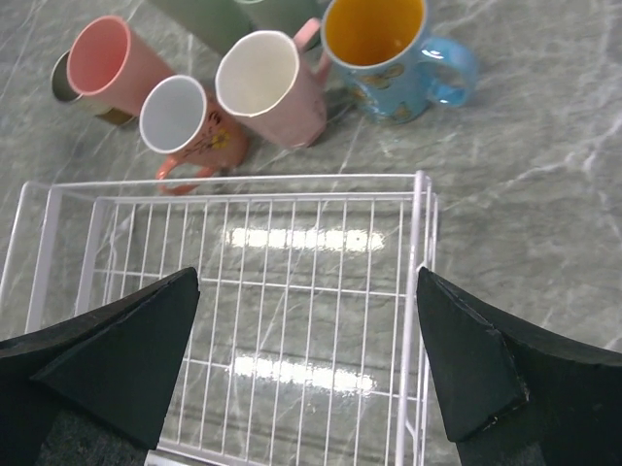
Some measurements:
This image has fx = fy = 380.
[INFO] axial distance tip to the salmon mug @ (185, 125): 27.5 centimeters
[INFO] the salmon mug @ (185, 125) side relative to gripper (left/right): Left
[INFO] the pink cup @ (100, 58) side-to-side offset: 24.1 centimeters to the left
